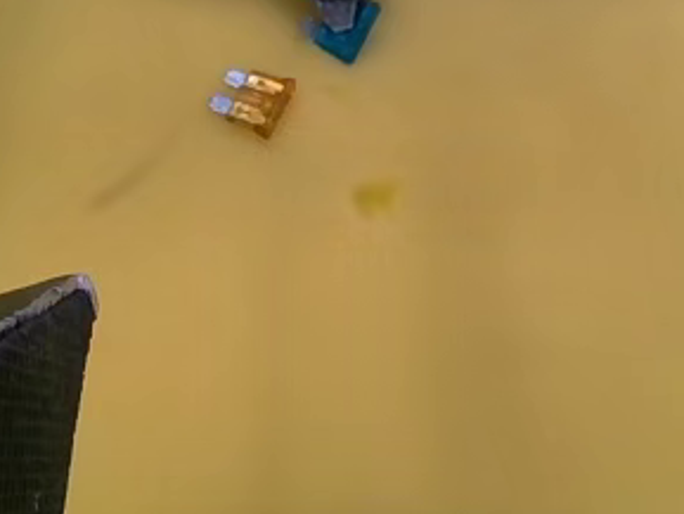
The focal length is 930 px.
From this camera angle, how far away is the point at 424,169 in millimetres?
238

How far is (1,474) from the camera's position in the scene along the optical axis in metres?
0.074

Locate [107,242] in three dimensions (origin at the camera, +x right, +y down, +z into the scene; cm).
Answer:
(-5.6, -0.3, 21.7)

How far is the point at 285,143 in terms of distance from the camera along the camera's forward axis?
0.774ft

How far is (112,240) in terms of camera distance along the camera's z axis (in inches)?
8.56

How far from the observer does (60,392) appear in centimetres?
9.2

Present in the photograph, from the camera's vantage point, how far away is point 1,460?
74 mm

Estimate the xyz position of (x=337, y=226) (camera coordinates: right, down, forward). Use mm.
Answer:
(-1, -7, 226)

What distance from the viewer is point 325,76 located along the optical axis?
0.812ft

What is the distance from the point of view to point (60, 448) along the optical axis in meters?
0.092

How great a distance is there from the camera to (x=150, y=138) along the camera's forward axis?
0.759ft

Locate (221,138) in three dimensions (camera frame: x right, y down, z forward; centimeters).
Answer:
(-3.1, -3.0, 23.4)
